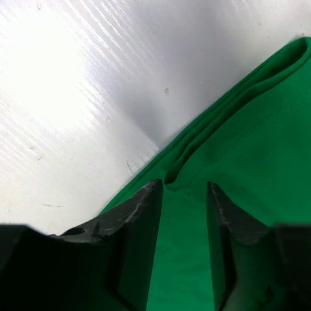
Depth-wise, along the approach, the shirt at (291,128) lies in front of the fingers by 3.2 centimetres.
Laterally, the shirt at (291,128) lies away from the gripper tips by 6.6 centimetres to the right.
